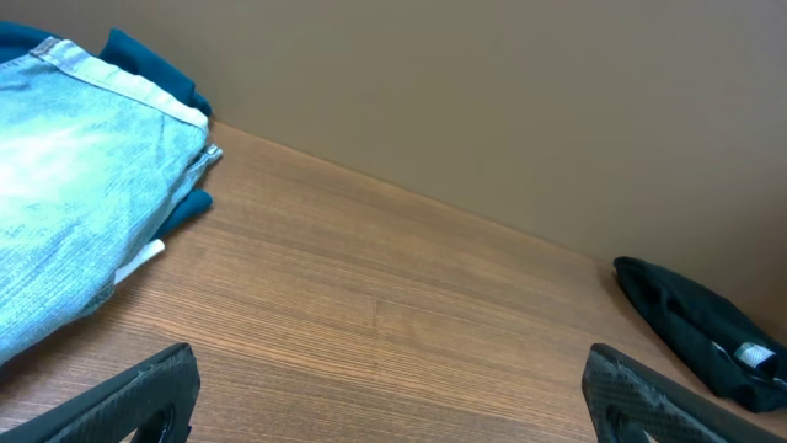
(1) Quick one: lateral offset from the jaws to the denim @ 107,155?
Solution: Left by 10.0 in.
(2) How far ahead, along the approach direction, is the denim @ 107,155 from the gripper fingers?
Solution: 10.6 in.
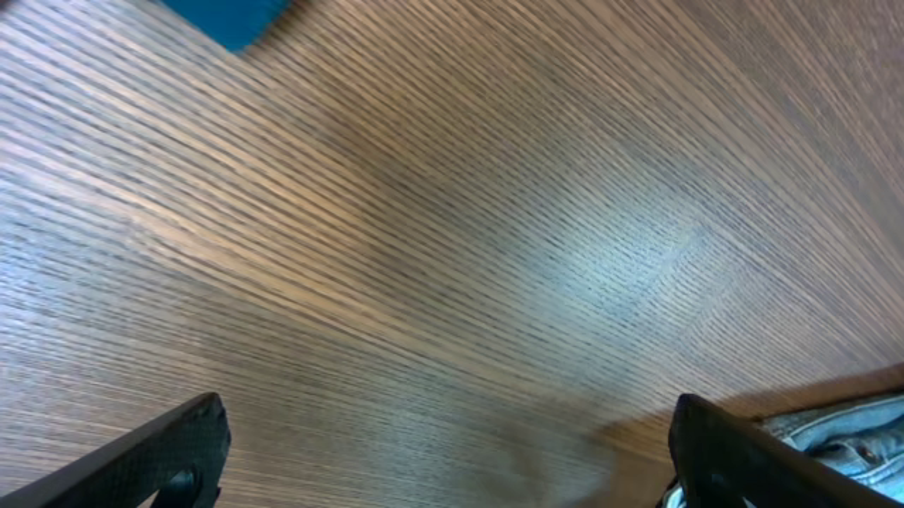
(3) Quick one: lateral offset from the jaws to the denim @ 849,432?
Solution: Right by 9.3 in.
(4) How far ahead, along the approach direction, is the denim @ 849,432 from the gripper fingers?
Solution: 5.0 in.
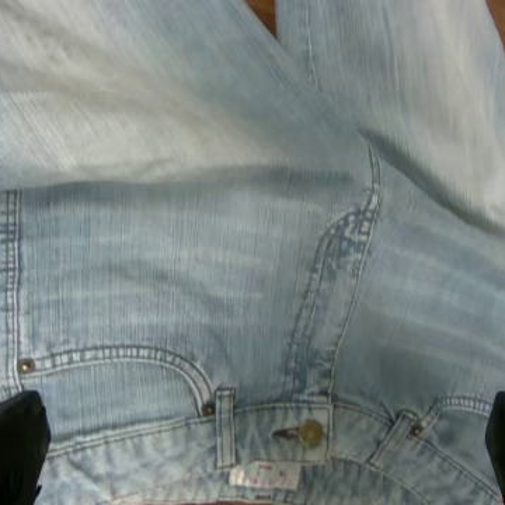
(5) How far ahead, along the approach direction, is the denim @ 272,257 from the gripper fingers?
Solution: 7.8 in.
